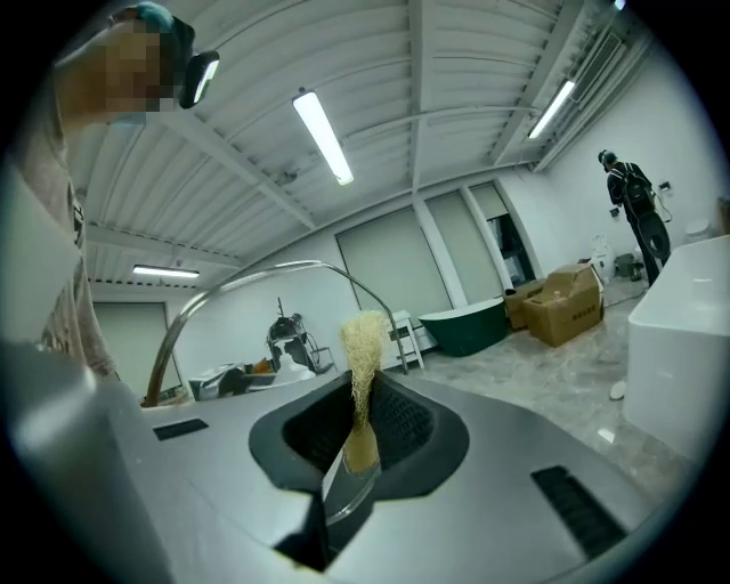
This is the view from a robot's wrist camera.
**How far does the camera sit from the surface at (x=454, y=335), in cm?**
Roughly 206.3 centimeters.

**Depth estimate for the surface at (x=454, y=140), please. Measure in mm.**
Roughly 1944 millimeters.

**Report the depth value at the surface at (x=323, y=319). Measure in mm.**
Roughly 3078 millimeters.

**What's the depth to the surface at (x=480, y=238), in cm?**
Roughly 270.9 centimeters.

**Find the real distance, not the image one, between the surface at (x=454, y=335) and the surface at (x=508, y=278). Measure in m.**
Roughly 1.537 meters.

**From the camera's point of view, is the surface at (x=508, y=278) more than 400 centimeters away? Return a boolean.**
False

